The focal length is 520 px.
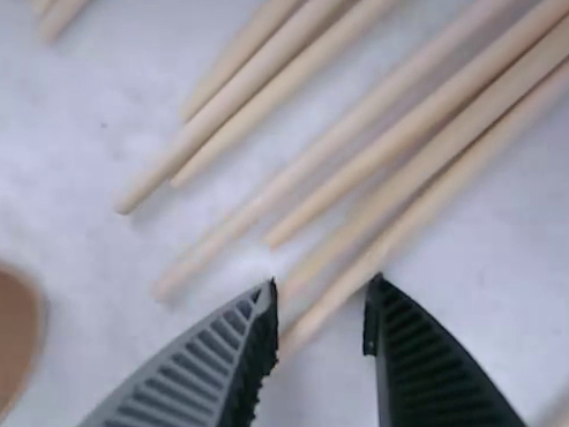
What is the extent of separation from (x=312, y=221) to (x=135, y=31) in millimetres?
72

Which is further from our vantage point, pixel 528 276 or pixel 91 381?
pixel 91 381

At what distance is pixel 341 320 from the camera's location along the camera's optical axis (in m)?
0.144

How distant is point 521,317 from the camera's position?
12.9cm

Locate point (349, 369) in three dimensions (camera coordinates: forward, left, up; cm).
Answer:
(14.6, -1.8, -4.4)

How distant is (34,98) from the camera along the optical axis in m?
0.161

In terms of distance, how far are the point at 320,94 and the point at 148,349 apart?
0.312ft

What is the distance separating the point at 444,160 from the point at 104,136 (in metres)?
0.098

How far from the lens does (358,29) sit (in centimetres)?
12.4

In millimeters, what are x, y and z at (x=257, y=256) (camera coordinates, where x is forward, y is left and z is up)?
(148, 8, -12)

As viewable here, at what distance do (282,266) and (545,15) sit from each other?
8.8 centimetres

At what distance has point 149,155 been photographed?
0.153 metres

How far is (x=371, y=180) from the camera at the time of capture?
134 mm

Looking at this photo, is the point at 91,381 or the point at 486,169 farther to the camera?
the point at 91,381

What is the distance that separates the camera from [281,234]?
0.458ft

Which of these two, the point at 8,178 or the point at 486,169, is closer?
the point at 486,169

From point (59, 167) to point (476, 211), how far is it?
12.2 centimetres

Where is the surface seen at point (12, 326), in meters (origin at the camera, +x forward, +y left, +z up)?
(0.174, 0.088, -0.036)

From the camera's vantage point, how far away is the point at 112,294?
16.7 cm

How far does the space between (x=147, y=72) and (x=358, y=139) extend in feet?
0.206

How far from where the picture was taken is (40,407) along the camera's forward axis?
0.612 feet
